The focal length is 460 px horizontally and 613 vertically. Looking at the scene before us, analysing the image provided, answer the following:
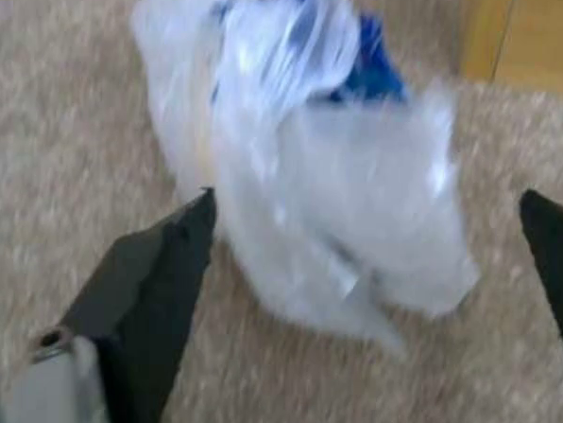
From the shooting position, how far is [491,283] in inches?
6.21

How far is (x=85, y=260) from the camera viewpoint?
0.615 ft

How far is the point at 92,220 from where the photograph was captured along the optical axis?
0.20 meters

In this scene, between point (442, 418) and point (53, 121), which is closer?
point (442, 418)

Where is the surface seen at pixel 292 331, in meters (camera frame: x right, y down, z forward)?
(0.004, 0.031, 0.158)

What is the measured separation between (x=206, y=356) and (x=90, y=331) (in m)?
0.08

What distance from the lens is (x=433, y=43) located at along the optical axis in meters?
0.23

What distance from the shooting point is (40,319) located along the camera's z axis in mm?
176

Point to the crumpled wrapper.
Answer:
[313, 145]

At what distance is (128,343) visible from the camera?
82 mm

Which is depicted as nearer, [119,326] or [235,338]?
[119,326]

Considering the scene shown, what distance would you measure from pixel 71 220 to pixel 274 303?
0.321 ft

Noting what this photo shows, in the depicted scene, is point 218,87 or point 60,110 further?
point 60,110

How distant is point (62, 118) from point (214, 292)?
0.12 m

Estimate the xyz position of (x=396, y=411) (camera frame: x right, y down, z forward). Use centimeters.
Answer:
(3.6, 4.7, 14.0)

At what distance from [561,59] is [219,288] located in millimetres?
171

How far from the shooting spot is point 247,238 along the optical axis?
15.5 centimetres

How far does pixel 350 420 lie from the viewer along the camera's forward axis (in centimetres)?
14.0
